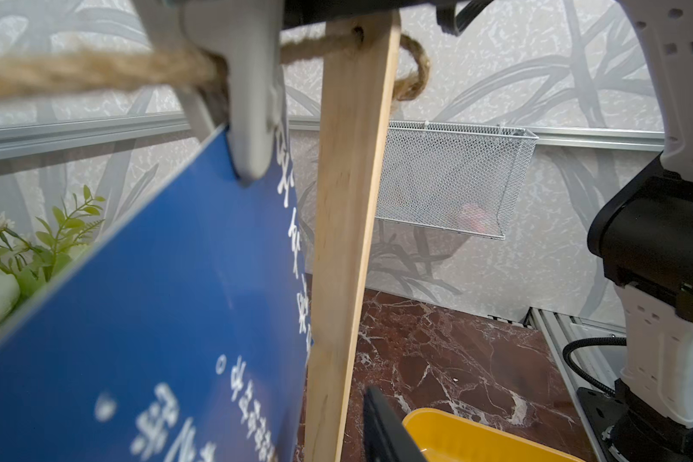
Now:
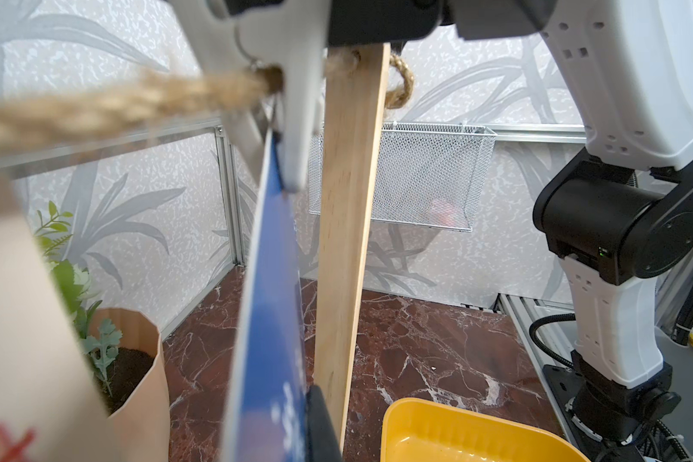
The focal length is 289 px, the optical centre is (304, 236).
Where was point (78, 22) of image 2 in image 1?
[119, 16]
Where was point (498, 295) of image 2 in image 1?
[530, 308]
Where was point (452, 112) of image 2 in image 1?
[489, 113]
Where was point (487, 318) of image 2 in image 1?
[517, 332]
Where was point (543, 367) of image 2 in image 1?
[578, 390]
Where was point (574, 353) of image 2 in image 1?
[619, 382]
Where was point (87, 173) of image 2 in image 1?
[120, 162]
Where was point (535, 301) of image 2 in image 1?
[571, 318]
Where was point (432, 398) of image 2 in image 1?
[453, 410]
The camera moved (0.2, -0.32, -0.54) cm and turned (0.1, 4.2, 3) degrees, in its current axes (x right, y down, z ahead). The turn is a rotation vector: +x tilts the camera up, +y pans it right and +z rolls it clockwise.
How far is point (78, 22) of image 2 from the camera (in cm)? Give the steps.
Same point in image 1: (119, 16)
Lens distortion: small, but non-square pixels can throw off triangulation
Depth by eye ≈ 41.8 cm
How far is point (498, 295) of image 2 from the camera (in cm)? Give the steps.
Same point in image 1: (530, 308)
Lens distortion: small
Corrected for the turn = (530, 308) rotated by (-0.1, -4.2, -3) degrees = (501, 294)
Parallax in x = 501 - 498 = 3 px, too small to triangulate
Depth by eye ≈ 73.0 cm
